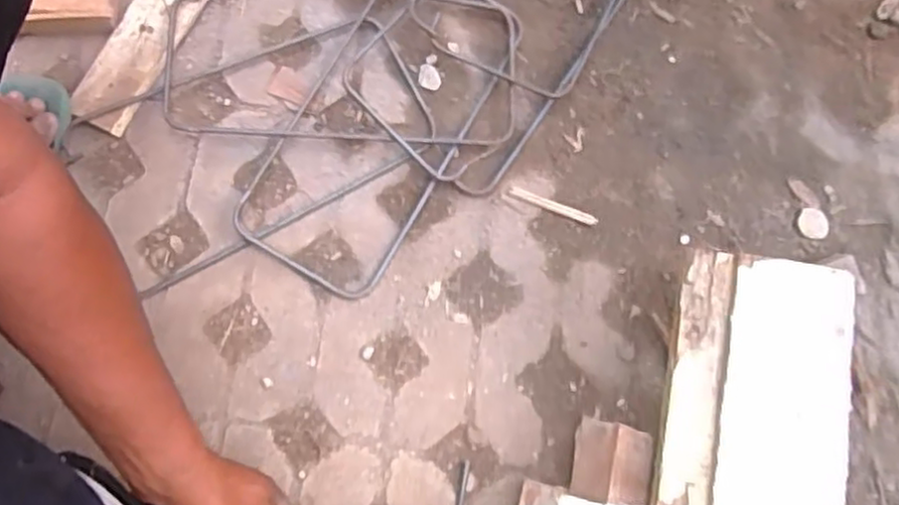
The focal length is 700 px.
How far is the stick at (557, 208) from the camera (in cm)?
69.1
